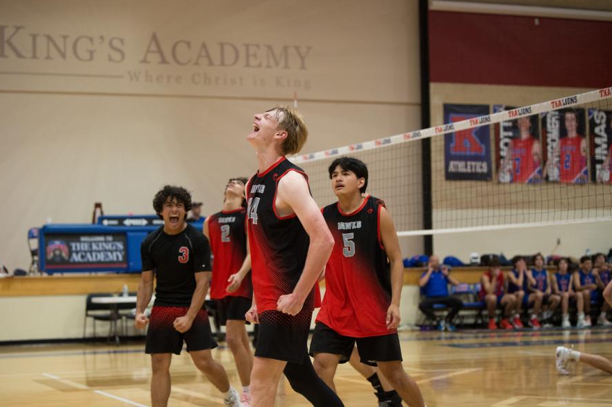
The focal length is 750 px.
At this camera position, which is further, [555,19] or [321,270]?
[555,19]

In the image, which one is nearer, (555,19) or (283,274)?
(283,274)

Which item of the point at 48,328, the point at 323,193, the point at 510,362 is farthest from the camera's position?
the point at 323,193

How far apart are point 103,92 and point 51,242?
494cm

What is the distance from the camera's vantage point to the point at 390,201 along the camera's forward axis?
60.6 feet

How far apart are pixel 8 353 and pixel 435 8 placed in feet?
43.5

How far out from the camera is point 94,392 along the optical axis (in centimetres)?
809

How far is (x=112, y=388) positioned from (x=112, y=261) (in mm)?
6158

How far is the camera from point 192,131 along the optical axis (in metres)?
18.1

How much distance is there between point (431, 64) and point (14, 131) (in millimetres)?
10320

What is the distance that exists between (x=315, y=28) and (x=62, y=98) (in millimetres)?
6483

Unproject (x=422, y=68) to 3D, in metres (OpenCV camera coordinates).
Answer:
(3.02, -3.52, 19.63)

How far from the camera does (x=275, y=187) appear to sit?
3.73m

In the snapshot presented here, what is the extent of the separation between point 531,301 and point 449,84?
6.09 m

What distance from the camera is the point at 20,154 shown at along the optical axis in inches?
670

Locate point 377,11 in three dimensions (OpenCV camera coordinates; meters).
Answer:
(1.86, -5.00, 19.63)

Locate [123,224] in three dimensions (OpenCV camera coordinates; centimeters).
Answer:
(-353, 41, 1449)

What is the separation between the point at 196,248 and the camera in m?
5.62

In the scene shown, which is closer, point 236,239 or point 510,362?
point 236,239

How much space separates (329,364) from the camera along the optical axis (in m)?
5.11

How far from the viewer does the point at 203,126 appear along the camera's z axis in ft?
59.7

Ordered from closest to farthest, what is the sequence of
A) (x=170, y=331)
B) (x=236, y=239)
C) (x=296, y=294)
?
(x=296, y=294), (x=170, y=331), (x=236, y=239)

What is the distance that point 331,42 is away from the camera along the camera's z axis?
1931cm
